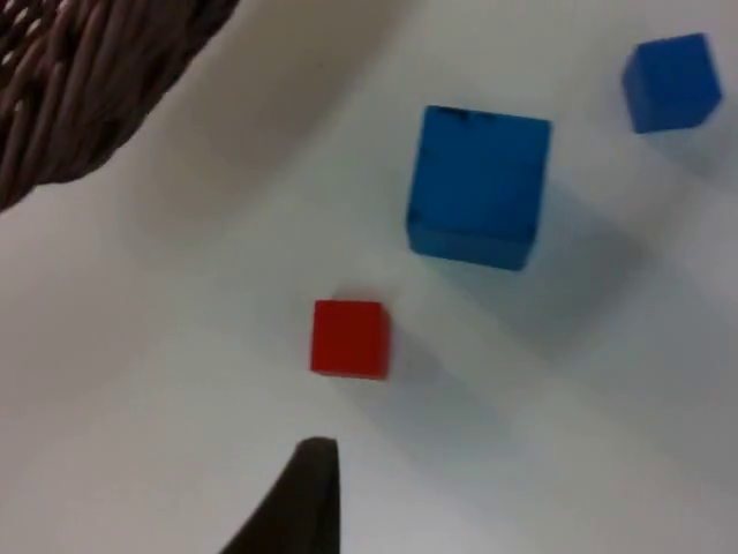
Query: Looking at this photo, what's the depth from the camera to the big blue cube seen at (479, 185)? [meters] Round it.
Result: 0.27 m
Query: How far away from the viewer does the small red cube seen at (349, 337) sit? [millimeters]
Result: 284 mm
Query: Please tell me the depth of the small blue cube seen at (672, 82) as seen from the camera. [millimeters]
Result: 293 mm
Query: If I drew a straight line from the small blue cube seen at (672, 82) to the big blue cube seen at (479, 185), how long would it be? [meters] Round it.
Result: 0.10 m
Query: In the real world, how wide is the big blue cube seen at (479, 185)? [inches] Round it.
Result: 2 in
